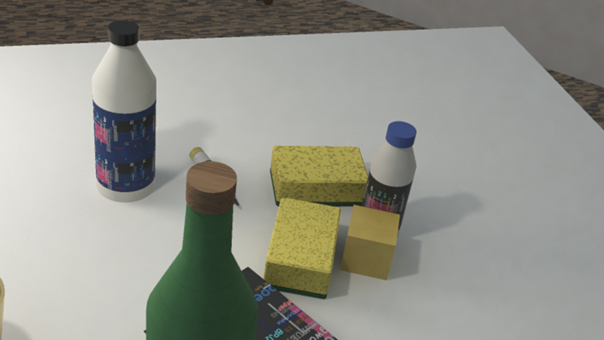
**Question:** At what distance from the camera does the cube at <370, 242> appear?
1: 83.4 centimeters
2: 41.9 centimeters
3: 59.1 centimeters
4: 29.7 centimeters
**Answer:** 1: 83.4 centimeters

**Question:** Could you estimate how far the sponge at <303, 248> is from the camera?
1: 82.5 centimeters
2: 155.3 centimeters
**Answer:** 1: 82.5 centimeters

**Question:** Please estimate how far the bottle at <392, 171> lies from the sponge at <303, 248>.
1: 12.3 centimeters
2: 24.7 centimeters
3: 6.1 centimeters
4: 49.6 centimeters
**Answer:** 1: 12.3 centimeters

**Question:** How far is the cube at <370, 242> located from the surface at <158, 125>?
1: 20.1 centimeters
2: 11.7 centimeters
3: 6.8 centimeters
4: 34.5 centimeters
**Answer:** 4: 34.5 centimeters

**Question:** Distance of the bottle at <392, 171> from the lens?
1: 84.4 centimeters
2: 11.0 centimeters
3: 42.8 centimeters
4: 21.7 centimeters
**Answer:** 1: 84.4 centimeters

**Question:** Range to the surface at <199, 217>?
1: 48.7 centimeters
2: 97.1 centimeters
3: 193.6 centimeters
4: 386.1 centimeters
**Answer:** 1: 48.7 centimeters

**Question:** What distance is the surface at <104, 118> from the camera at?
1: 166.6 centimeters
2: 329.8 centimeters
3: 652.8 centimeters
4: 84.2 centimeters
**Answer:** 4: 84.2 centimeters

